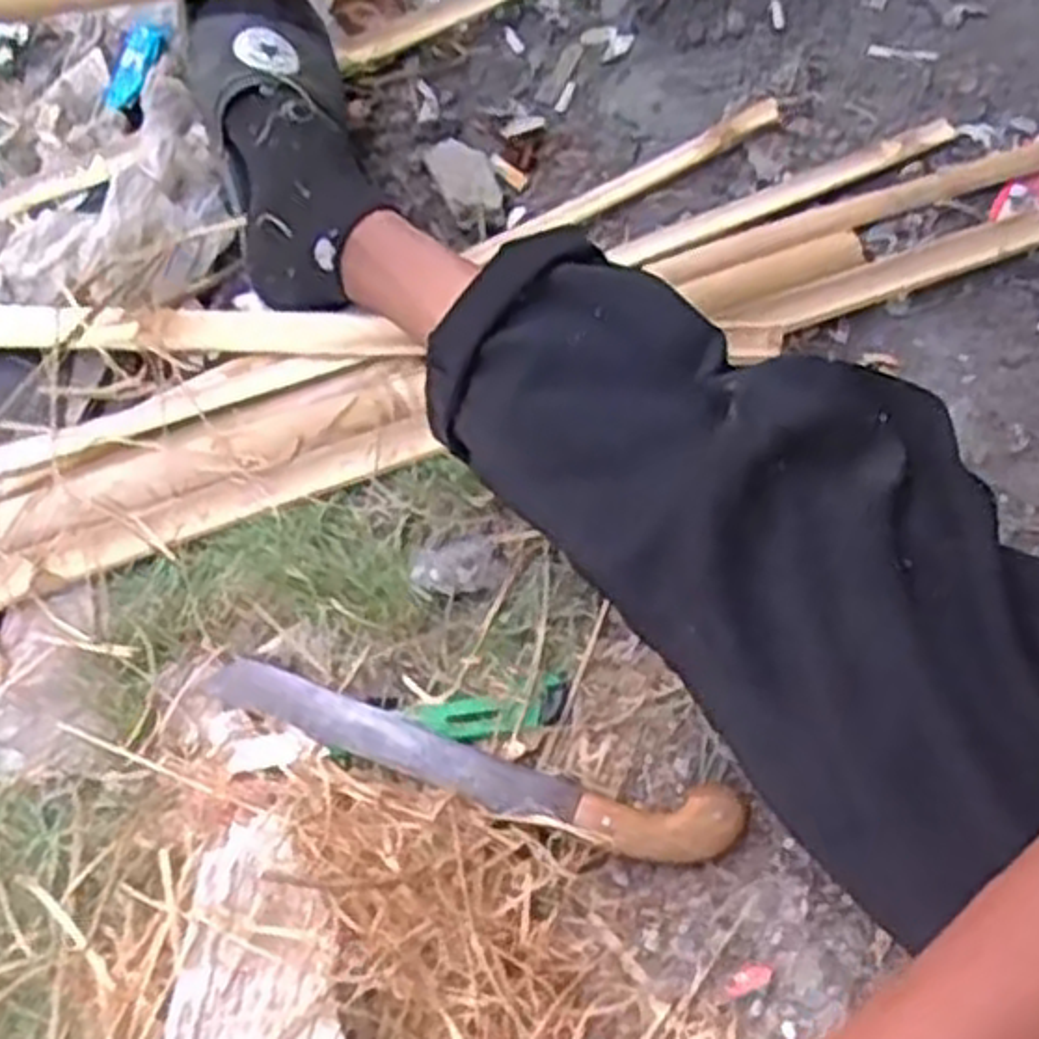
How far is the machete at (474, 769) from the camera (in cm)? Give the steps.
Opposite edges: (208, 691), (740, 834)
Physical size ≈ 31.8 cm
Size in pixels = √((740 − 208)² + (834 − 691)²) = 551 px
Focal length ≈ 1220 px
Depth = focal length × physical size ÷ size in pixels = 1220 × 31.8 ÷ 551 = 70.4 cm
